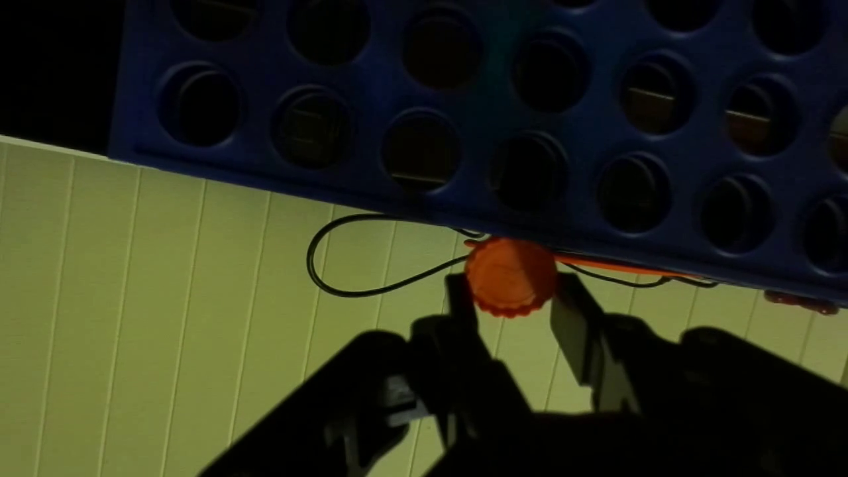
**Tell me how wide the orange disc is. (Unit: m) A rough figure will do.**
0.03 m

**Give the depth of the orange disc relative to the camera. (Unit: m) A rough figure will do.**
0.15 m

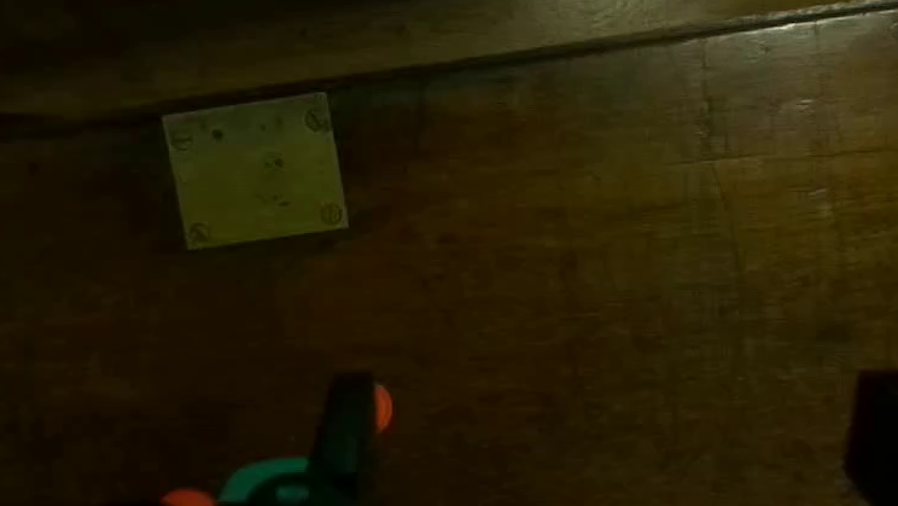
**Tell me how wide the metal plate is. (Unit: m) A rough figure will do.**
0.08 m

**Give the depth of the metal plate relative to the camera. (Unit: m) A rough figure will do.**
0.43 m

